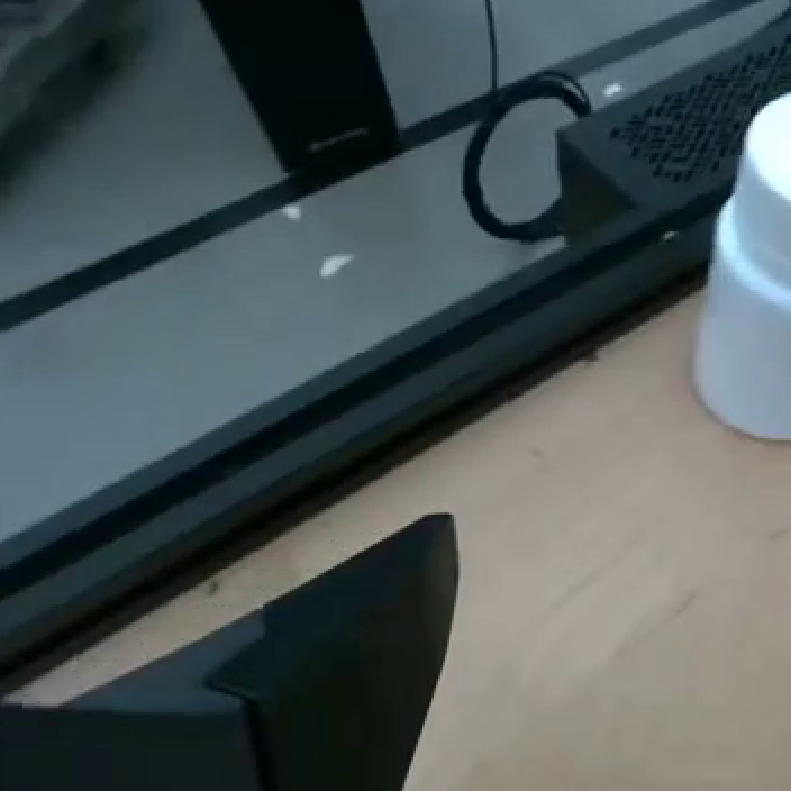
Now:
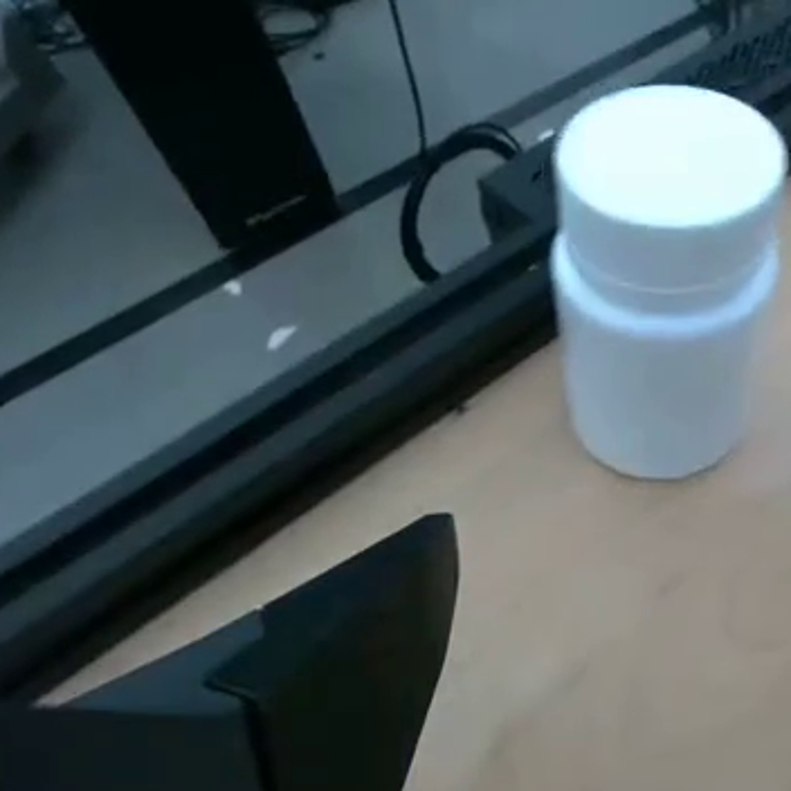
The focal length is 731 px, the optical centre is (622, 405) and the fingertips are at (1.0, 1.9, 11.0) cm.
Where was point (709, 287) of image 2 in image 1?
out of view
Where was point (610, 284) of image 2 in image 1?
[773, 261]
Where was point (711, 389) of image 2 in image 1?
out of view
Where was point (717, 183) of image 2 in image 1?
out of view
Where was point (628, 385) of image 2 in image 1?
[765, 352]
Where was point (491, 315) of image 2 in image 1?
[636, 274]
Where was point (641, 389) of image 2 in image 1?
[776, 357]
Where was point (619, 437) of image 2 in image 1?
[742, 397]
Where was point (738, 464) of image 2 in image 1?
out of view
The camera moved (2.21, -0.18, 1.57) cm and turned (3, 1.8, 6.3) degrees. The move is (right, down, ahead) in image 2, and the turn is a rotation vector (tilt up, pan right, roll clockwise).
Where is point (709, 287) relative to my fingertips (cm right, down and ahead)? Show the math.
In image 1: out of view, so can't triangulate
Depth ≈ 11.2 cm
Right of the camera = (x - centre x) · depth / focal length = (709 - 622) · 11.2 / 731 = 1.3 cm
Down from the camera = (y - centre y) · depth / focal length = (287 - 405) · 11.2 / 731 = -1.8 cm
From the fingertips = (right, down, depth) - fingertips = (1.3, -1.8, 11.2) - (1.0, 1.9, 11.0) = (0.3, -3.7, 0.2) cm
Would the fingertips close on that exact spot? no
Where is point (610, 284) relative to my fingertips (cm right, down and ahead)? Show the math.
In image 1: (773, 261)
Lens distortion: small
With the camera's turn undone = (773, 261) rotated by (-3, -1.8, -6.3) degrees = (734, 287)
Parallax in x = 734 - 610 = 124 px
Pixels from centre = 734 - 622 = 112 px
Depth = (focal length · move right - pixels from centre · move ahead) / parallax = (731 · 2.21 - 112 · 1.57) / 124 = (1615.51 - 175.84) / 124 = 1439.67 / 124 = 11.6 cm
Right of the camera = (x - centre x) · depth / focal length = (610 - 622) · 11.6 / 731 = -0.2 cm
Down from the camera = (y - centre y) · depth / focal length = (284 - 405) · 11.6 / 731 = -1.9 cm
From the fingertips = (right, down, depth) - fingertips = (-0.2, -1.9, 11.6) - (1.0, 1.9, 11.0) = (-1.2, -3.8, 0.6) cm
Would the fingertips close on that exact spot? no
